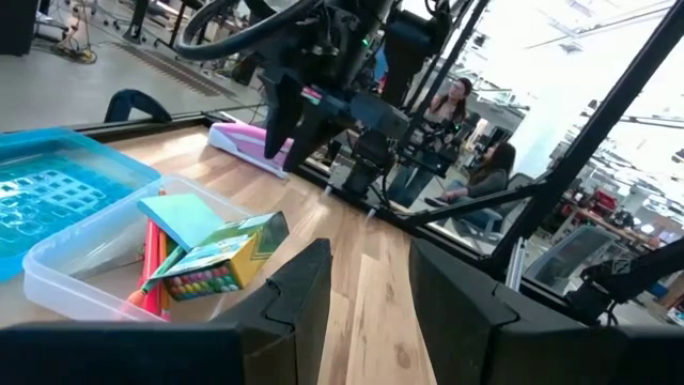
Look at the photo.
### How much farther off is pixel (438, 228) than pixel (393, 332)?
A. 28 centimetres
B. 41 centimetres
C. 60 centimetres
B

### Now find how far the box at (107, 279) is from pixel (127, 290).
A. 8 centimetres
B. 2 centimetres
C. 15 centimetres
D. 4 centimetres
B

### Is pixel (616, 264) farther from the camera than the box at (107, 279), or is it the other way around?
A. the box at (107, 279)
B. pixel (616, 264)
B

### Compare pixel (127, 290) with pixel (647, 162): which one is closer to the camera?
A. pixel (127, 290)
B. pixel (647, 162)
A

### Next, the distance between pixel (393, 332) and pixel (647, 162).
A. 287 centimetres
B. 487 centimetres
B

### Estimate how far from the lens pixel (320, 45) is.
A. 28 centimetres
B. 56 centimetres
A

